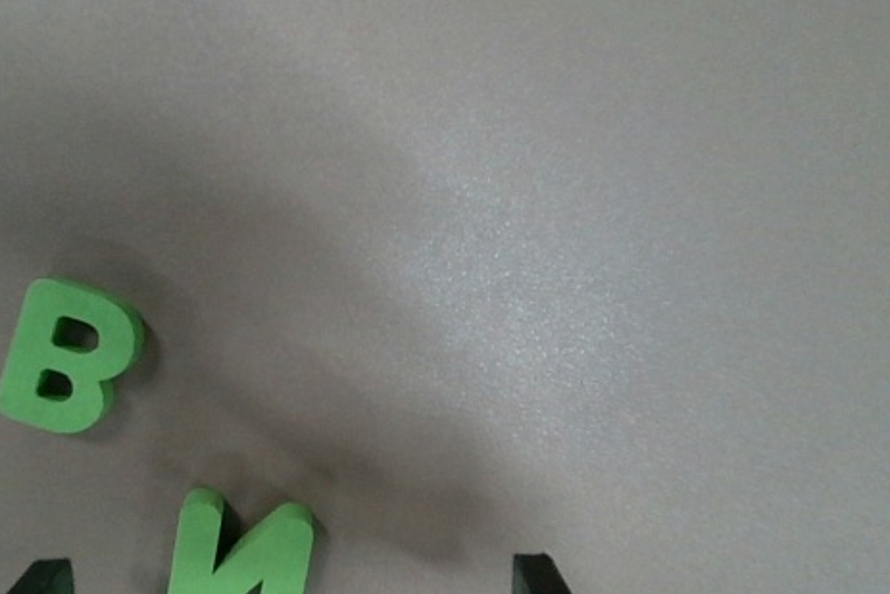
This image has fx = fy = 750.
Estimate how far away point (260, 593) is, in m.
0.170
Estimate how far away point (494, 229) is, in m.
0.163
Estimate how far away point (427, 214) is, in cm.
16.2
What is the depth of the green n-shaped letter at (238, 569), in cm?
16.0
